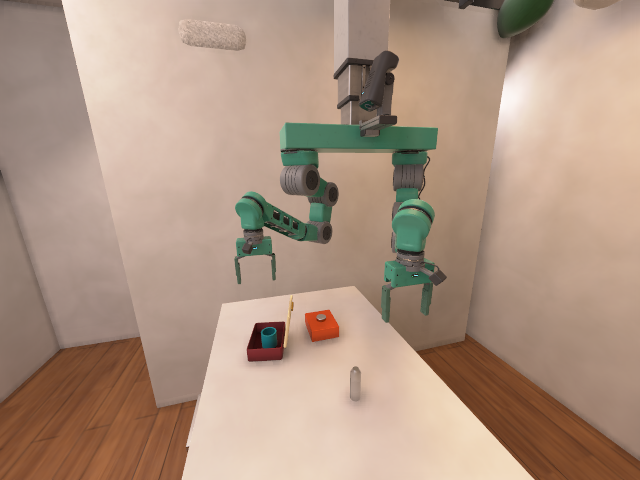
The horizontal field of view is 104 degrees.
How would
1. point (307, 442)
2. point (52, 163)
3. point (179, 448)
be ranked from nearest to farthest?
point (307, 442) < point (179, 448) < point (52, 163)

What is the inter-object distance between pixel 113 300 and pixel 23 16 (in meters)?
2.122

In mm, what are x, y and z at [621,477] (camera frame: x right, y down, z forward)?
(1483, 1169, 1220)

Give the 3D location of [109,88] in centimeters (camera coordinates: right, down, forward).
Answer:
(-99.6, -71.7, 117.4)

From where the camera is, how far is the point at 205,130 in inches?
51.82

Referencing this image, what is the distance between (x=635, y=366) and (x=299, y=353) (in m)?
1.755

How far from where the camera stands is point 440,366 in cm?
193.7

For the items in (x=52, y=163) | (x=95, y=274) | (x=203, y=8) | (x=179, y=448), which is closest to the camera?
(x=203, y=8)

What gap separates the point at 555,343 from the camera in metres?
1.617

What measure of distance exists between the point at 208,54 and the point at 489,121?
5.987 ft

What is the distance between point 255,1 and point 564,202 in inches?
81.33

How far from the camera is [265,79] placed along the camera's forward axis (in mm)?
1330

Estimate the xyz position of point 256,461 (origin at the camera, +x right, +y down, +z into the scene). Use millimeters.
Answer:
(-142, 495, 554)

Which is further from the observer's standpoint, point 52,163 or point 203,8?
point 52,163

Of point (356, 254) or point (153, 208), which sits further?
point (356, 254)

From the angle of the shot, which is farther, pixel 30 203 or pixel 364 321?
pixel 30 203

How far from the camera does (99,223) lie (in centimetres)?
205.8

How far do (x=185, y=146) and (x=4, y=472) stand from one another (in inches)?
76.23

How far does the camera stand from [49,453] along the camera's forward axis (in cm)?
137.2

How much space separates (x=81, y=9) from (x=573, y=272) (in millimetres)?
2867

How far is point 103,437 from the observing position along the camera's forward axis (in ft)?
4.762

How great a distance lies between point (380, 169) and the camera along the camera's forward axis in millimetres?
1624

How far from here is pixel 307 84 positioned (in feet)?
4.556
